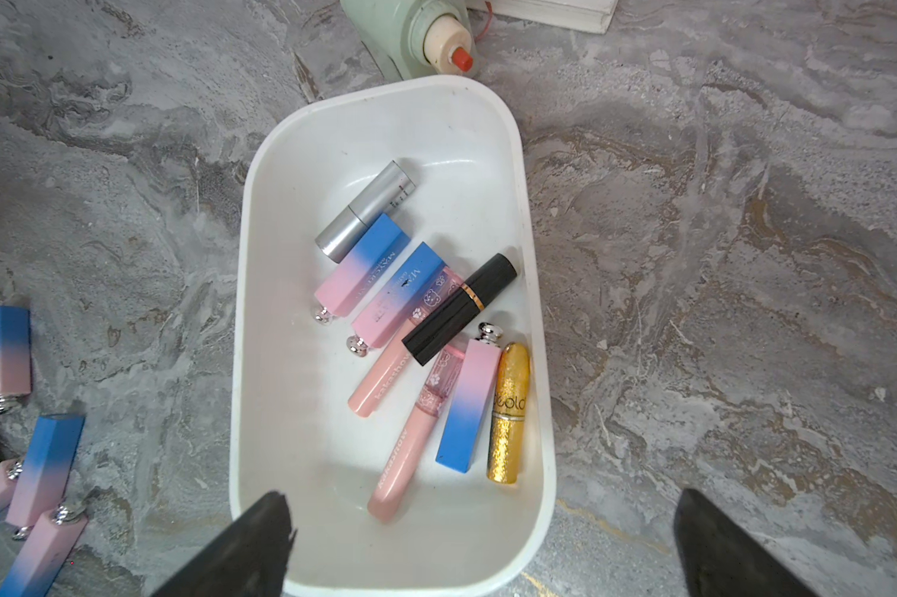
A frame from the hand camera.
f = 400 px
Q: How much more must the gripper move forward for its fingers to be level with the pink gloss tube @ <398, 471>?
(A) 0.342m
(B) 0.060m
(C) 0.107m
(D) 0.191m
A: (C)
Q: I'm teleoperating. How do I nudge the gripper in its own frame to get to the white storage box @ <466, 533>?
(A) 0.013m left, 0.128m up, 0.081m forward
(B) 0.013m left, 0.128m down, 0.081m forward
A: (B)
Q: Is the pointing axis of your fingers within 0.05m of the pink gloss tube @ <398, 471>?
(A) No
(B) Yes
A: (A)
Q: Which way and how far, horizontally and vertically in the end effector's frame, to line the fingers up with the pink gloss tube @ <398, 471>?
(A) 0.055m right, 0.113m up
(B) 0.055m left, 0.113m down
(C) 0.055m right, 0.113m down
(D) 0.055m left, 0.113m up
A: (B)
